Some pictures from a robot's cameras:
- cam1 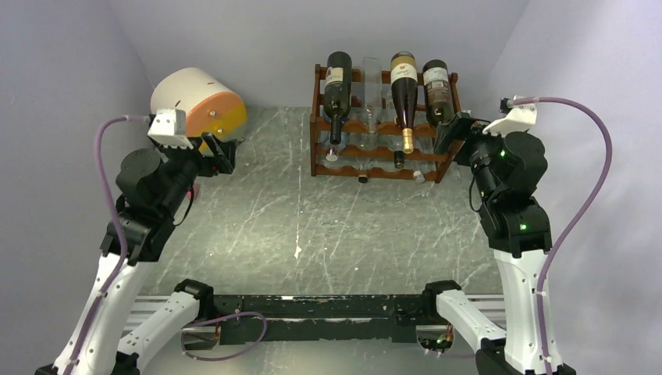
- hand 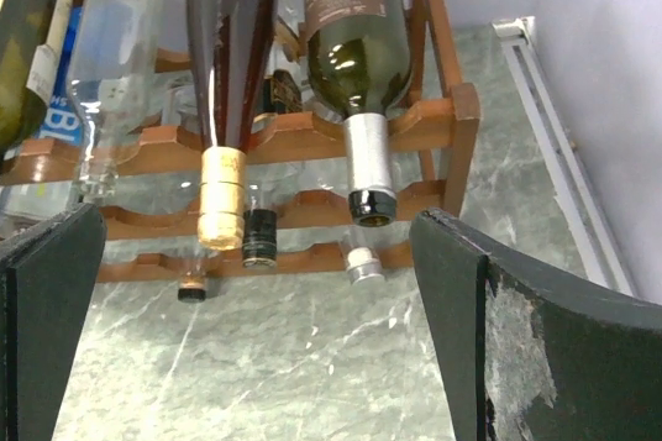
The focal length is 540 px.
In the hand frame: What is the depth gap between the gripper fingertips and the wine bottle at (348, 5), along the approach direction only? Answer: 0.228 m.
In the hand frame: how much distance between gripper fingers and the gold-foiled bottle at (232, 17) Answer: 0.264 m.
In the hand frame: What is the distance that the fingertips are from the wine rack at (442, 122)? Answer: 0.234 m.
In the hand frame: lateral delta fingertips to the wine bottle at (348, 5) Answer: Right 0.054 m.
